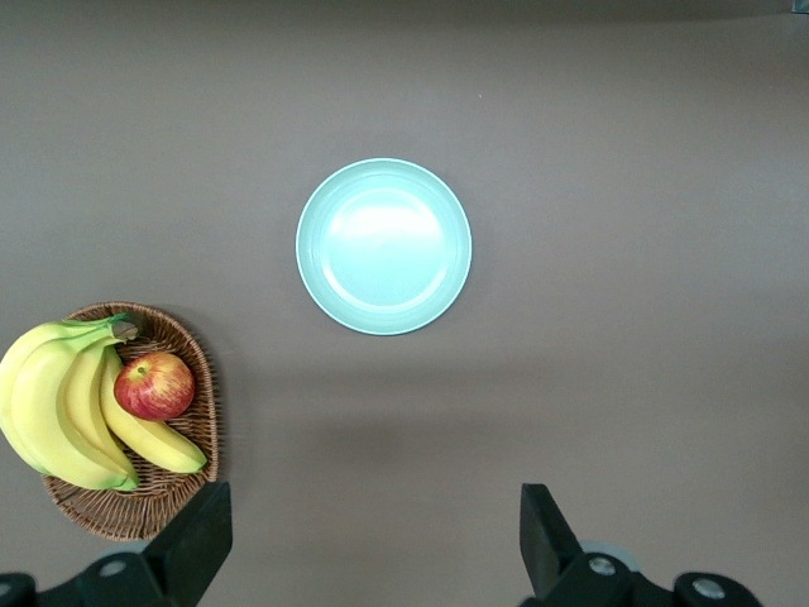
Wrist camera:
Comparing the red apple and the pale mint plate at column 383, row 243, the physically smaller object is the red apple.
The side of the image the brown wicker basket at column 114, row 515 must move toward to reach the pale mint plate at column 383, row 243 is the right.
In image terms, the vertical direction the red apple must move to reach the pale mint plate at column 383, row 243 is up.
